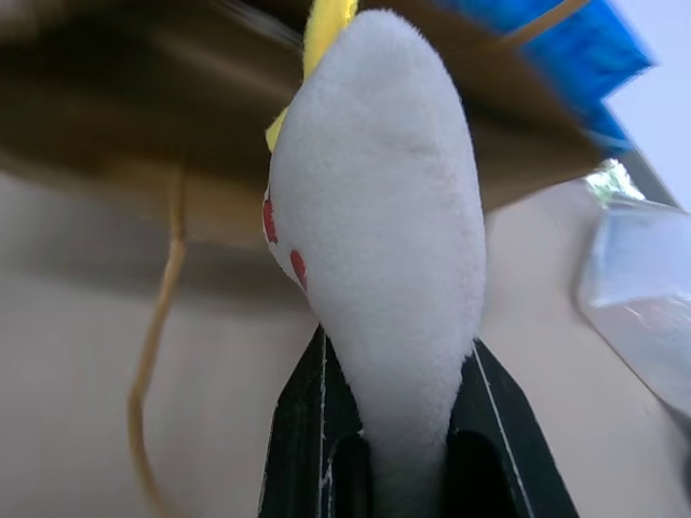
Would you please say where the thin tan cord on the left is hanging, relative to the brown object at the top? Beneath the brown object
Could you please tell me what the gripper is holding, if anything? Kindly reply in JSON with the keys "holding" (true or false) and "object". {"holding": true, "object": "white plush item with red spots"}
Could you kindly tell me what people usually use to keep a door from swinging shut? A doorstop
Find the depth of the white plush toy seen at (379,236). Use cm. Approximately 5.9cm.
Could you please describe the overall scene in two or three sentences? A close-up view shows a soft white item with red spots between two dark gripper fingers, with something yellow just behind its top. A brown object with a tan cord hanging from it fills the upper background, with something bright blue at the upper right. A clear, shiny plastic-looking item sits at the right edge against a pale surface.
